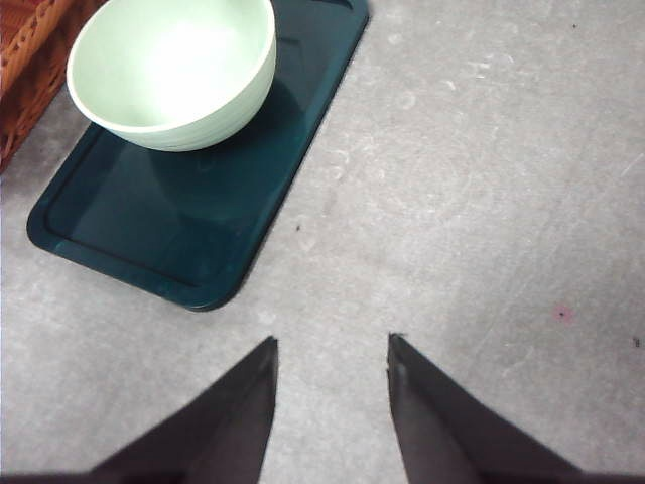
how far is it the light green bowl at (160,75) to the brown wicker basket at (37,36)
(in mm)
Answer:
~79 mm
